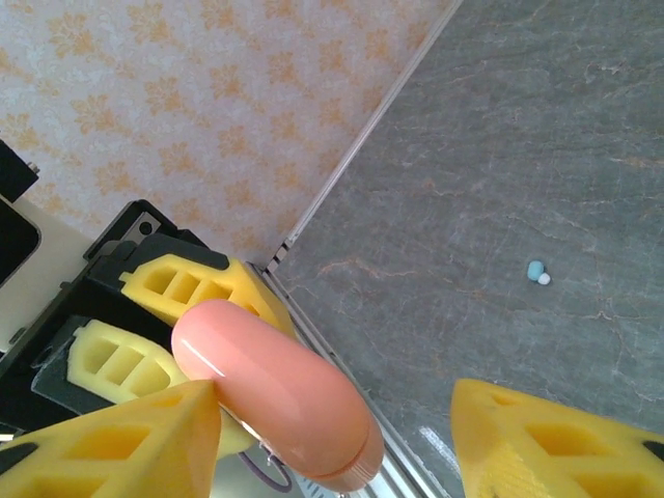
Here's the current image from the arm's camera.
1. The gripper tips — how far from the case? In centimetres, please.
1.5
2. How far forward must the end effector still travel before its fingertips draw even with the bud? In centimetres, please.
30.3
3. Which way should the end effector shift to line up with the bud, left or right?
right
